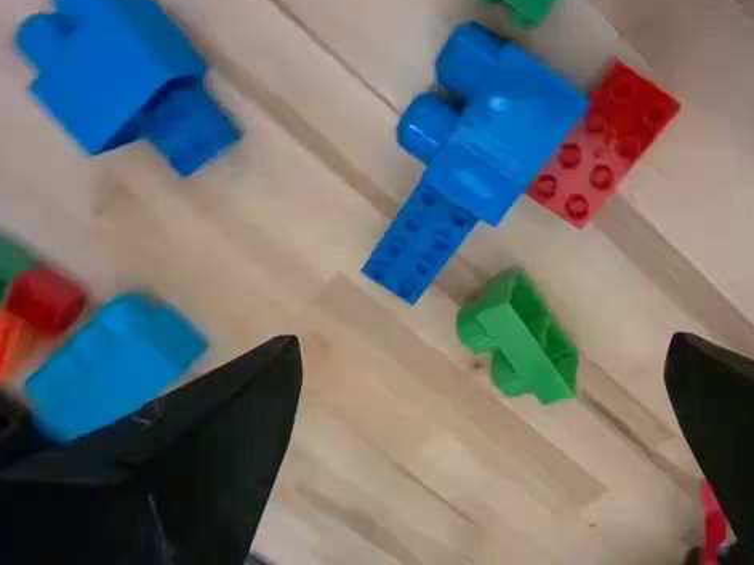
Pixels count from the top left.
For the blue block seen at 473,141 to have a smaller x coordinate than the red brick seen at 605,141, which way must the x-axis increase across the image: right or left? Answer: right
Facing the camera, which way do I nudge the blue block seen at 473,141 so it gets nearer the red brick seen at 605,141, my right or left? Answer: left
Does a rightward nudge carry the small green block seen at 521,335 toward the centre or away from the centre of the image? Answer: away from the centre
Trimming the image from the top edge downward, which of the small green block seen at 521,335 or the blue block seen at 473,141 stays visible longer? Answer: the small green block
